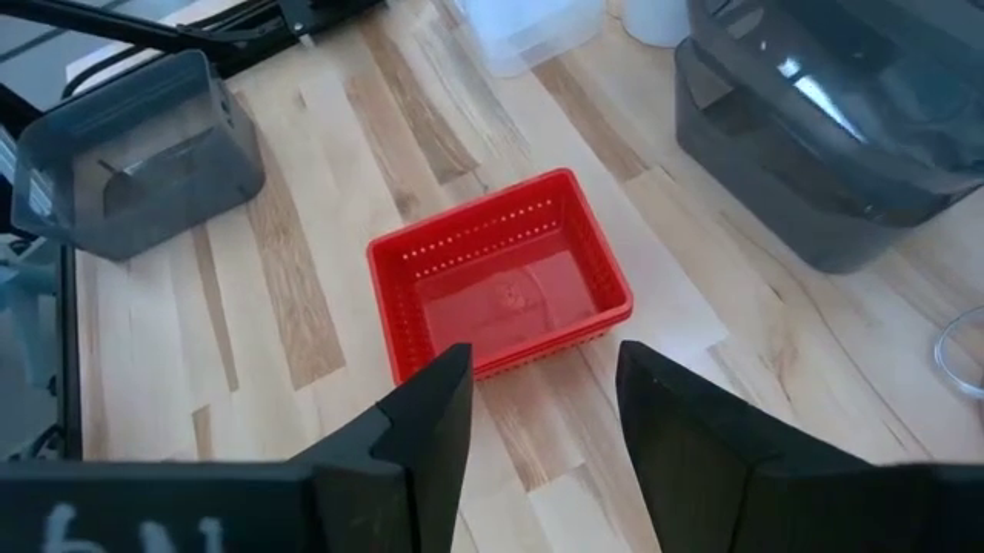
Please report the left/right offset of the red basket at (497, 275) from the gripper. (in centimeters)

Left 1.1 centimeters

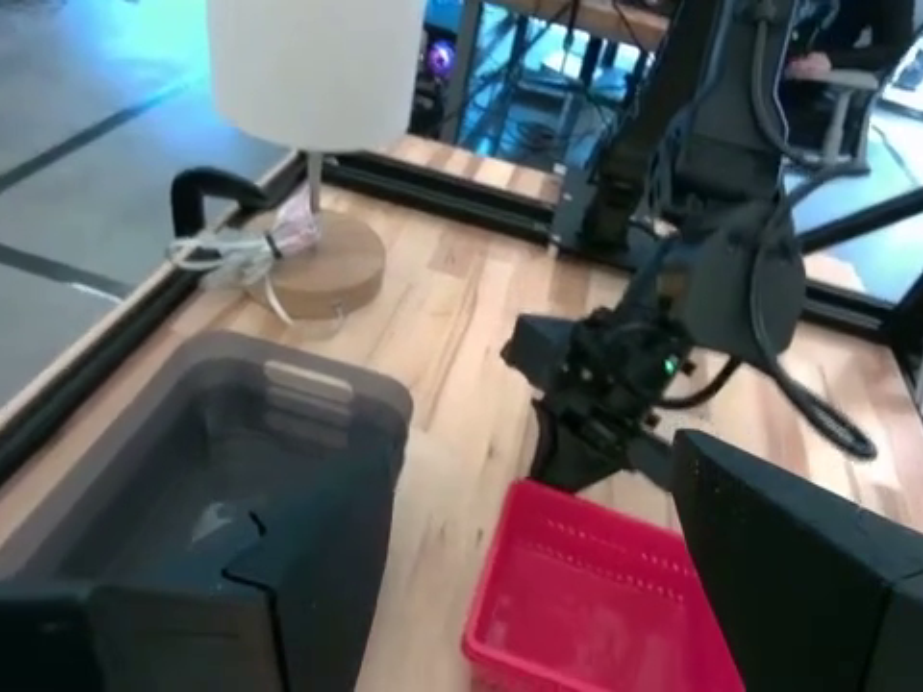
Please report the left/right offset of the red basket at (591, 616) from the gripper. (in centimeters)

Right 6.5 centimeters

